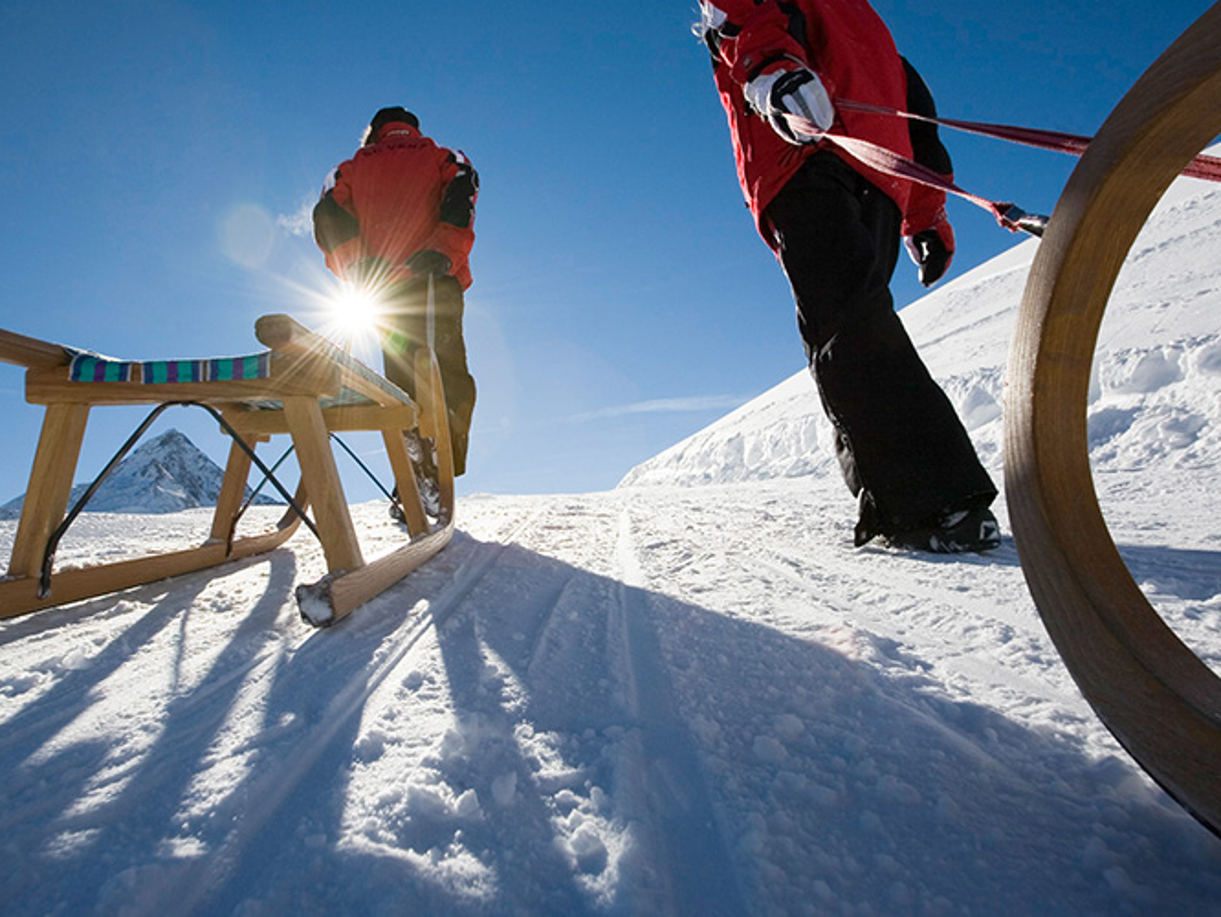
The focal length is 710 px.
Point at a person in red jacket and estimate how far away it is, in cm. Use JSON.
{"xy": [409, 250], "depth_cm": 308.9}
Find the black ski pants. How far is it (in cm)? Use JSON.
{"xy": [871, 351], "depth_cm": 171.3}
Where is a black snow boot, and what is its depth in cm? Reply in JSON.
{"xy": [954, 534], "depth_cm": 163.2}
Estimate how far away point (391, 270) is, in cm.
306.7
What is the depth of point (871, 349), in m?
1.71
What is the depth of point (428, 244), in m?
3.11
